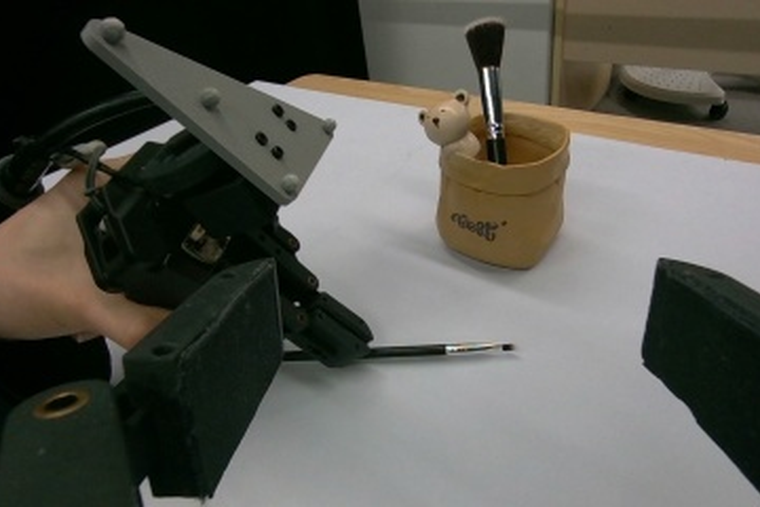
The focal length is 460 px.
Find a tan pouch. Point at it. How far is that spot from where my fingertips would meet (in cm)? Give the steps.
Where the fingertips would meet: at (457, 280), depth ≈ 11.2 cm
Tan pouch: at (501, 210), depth ≈ 26.6 cm
Ahead = object depth - fingertip depth = 26.6 - 11.2 = 15.4 cm
Right of the fingertips ≈ 3.8 cm
Down from the fingertips ≈ -3.1 cm
Distance = √(ahead² + right² + down²) = √(15.4² + 3.8² + (-3.1)²) = 16.2 cm
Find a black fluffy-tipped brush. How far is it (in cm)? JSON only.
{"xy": [486, 30], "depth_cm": 28.5}
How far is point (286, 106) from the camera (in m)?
0.178
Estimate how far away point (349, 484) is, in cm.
20.2
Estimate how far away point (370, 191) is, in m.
0.395
